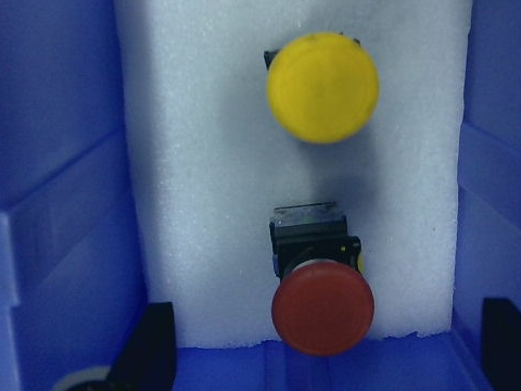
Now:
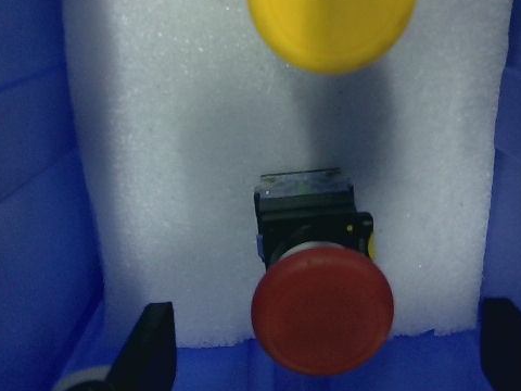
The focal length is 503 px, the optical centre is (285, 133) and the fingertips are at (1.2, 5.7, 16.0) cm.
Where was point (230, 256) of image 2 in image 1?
[250, 273]
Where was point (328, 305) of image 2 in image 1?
[326, 305]
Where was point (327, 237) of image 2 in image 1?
[326, 255]
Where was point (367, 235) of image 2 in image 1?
[356, 253]
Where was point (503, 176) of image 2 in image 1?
[465, 207]
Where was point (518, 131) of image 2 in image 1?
[474, 174]
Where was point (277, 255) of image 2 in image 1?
[288, 270]
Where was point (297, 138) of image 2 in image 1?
[302, 179]
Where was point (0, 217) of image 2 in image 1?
[79, 250]
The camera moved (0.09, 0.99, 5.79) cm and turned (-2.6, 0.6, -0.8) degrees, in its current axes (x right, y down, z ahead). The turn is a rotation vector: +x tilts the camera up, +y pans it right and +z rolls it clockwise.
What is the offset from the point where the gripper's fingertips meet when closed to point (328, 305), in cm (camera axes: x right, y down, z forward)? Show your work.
In image 1: (326, 305)
Lens distortion: small
With the camera's turn undone = (326, 305) rotated by (2.6, -0.6, 0.8) degrees = (318, 280)
Parallax in y = 280 - 305 = -25 px
Pixels from centre = 280 - 133 = 147 px
Depth = (focal length * move down - pixels from centre * move ahead) / parallax = (503 * 0.99 - 147 * 5.79) / (-25) = (497.97 - 851.13) / (-25) = -353.16 / (-25) = 14.1 cm
Right of the camera = (x - centre x) * depth / focal length = (328 - 285) * 14.1 / 503 = 1.2 cm
Down from the camera = (y - centre y) * depth / focal length = (305 - 133) * 14.1 / 503 = 4.8 cm
Offset = (right, down, depth) - fingertips = (1.2, 4.8, 14.1) - (1.2, 5.7, 16.0) = (0.0, -0.9, -1.9) cm
If I closed now, would that point be between the fingertips? maybe
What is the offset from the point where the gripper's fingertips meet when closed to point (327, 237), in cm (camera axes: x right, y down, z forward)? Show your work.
In image 1: (326, 255)
Lens distortion: small
With the camera's turn undone = (326, 255) rotated by (2.6, -0.6, 0.8) degrees = (319, 232)
Parallax in x = 319 - 327 = -8 px, too small to triangulate
Depth by eye: about 16.3 cm
Right of the camera = (x - centre x) * depth / focal length = (327 - 285) * 16.3 / 503 = 1.4 cm
Down from the camera = (y - centre y) * depth / focal length = (237 - 133) * 16.3 / 503 = 3.4 cm
Offset = (right, down, depth) - fingertips = (1.4, 3.4, 16.3) - (1.2, 5.7, 16.0) = (0.2, -2.3, 0.3) cm
If I closed now, would that point be between the fingertips? no
